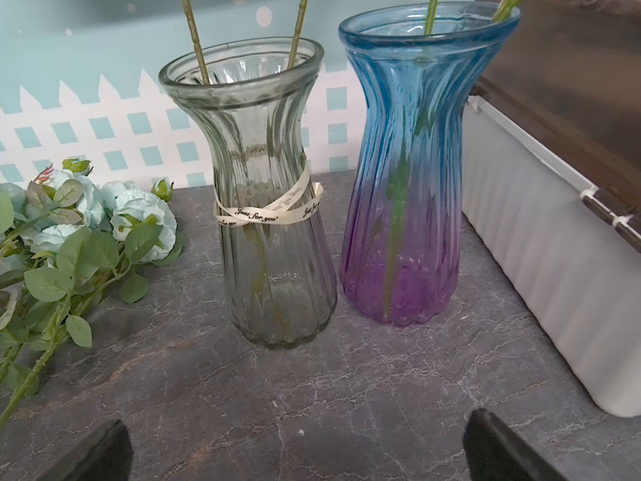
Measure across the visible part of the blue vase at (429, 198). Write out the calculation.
Real span ≈ 20.8 cm
Edges: (429, 35), (430, 318)
Span in pixels = sqrt((430 - 429)^2 + (318 - 35)^2) = 283 px
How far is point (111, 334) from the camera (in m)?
0.35
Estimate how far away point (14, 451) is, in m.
0.27
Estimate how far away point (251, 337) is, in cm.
30.6
